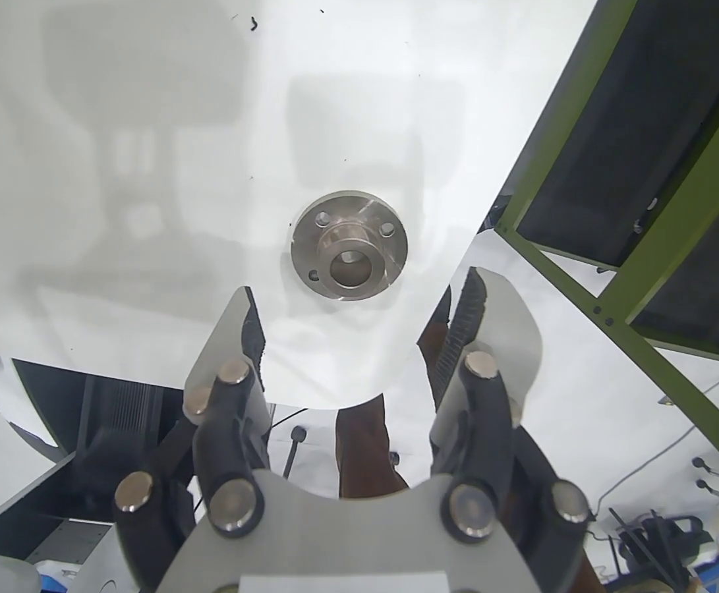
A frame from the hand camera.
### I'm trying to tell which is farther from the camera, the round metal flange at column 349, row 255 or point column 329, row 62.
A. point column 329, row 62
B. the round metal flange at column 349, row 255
B. the round metal flange at column 349, row 255

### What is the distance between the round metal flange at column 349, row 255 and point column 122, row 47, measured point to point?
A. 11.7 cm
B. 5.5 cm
A. 11.7 cm

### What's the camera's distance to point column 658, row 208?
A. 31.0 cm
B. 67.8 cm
B. 67.8 cm

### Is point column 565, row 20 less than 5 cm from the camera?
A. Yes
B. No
B. No

